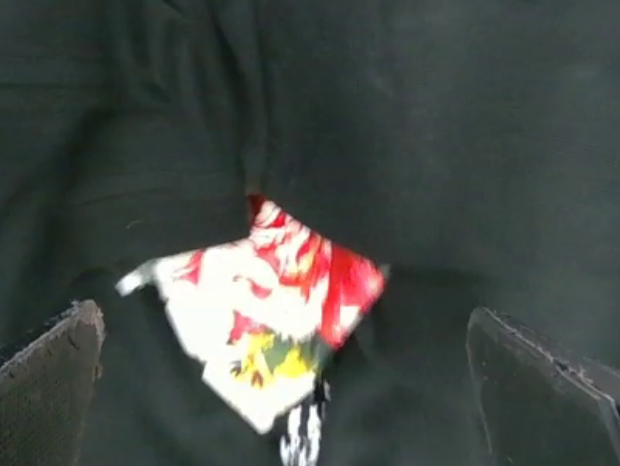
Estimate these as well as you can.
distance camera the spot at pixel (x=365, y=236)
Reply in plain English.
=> Roughly 20.3 cm.
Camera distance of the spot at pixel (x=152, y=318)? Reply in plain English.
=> Roughly 21.4 cm from the viewpoint.
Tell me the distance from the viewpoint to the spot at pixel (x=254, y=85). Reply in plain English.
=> It's about 20.3 cm away.
